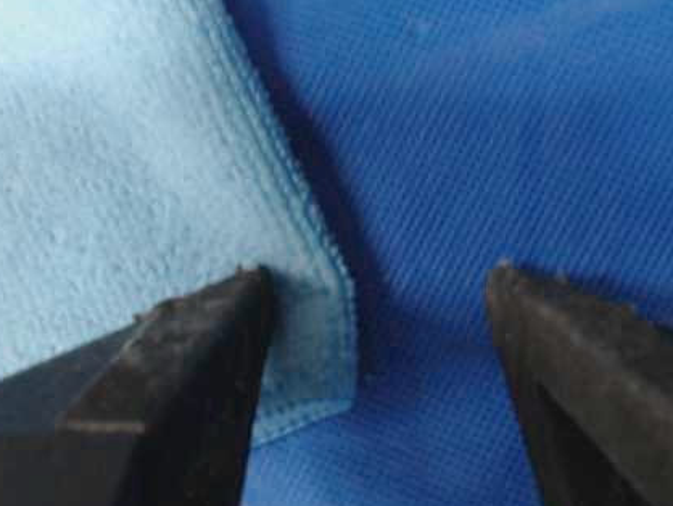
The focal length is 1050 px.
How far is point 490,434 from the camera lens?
0.498 ft

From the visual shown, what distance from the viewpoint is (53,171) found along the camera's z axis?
6.21 inches

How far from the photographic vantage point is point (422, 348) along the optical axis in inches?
6.00

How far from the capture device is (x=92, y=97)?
0.16 m

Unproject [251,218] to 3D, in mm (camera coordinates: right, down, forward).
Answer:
(-13, -5, 162)

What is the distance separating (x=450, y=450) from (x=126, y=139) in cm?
6.6

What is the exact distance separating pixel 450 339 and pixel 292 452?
0.03 metres

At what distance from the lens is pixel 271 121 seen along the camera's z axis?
0.15 m

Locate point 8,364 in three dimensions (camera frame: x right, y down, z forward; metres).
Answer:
(-0.054, 0.018, 0.173)

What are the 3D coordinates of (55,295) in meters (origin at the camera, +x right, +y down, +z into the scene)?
(-0.045, 0.007, 0.167)

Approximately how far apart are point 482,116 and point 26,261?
71 millimetres

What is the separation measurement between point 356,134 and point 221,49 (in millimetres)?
23

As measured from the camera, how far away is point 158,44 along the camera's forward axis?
153 millimetres

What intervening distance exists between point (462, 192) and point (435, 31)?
23 millimetres

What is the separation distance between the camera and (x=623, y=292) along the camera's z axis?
0.15 meters

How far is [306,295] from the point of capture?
16.7 cm

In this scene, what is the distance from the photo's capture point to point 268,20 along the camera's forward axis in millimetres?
153

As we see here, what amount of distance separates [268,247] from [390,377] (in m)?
0.03
